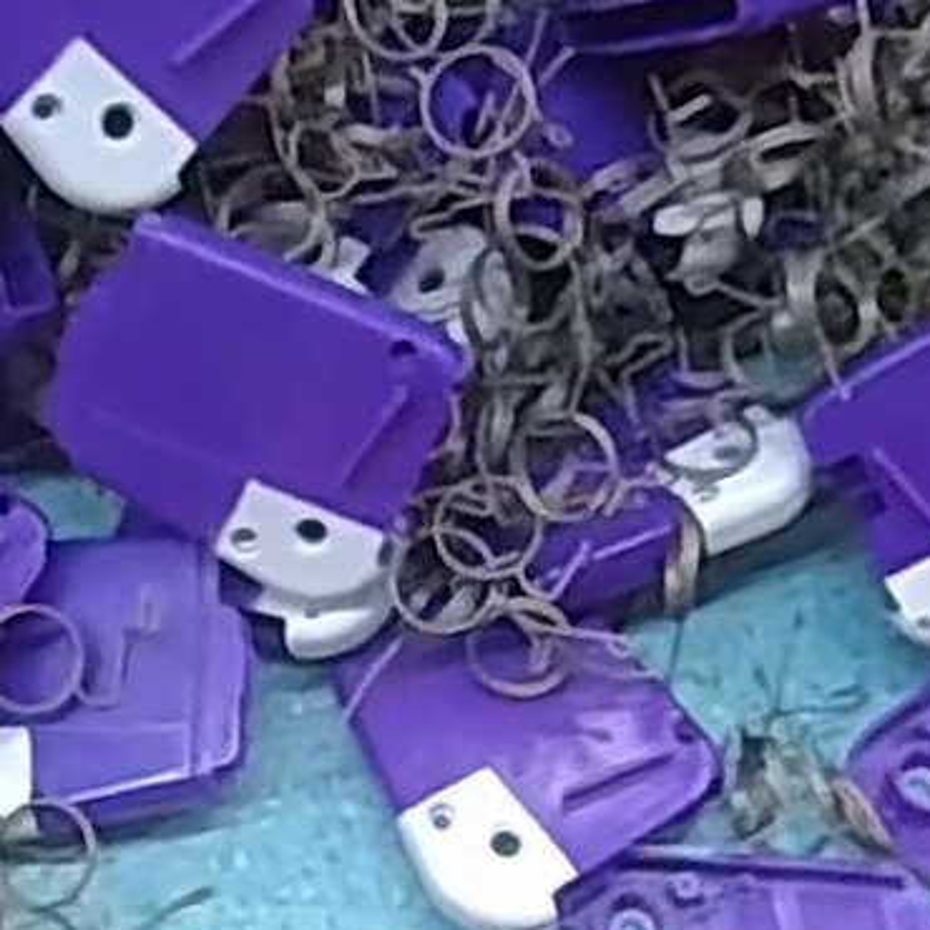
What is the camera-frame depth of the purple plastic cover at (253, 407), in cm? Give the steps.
Edge pixels: (63, 332), (420, 485)
Physical size across the line of sight ≈ 6.3 cm
Size in pixels = √((420 - 63)² + (485 - 332)²) = 388 px
Focal length ≈ 1860 px
Distance = focal length × physical size / size in pixels = 1860 × 6.3 / 388 = 30.2 cm
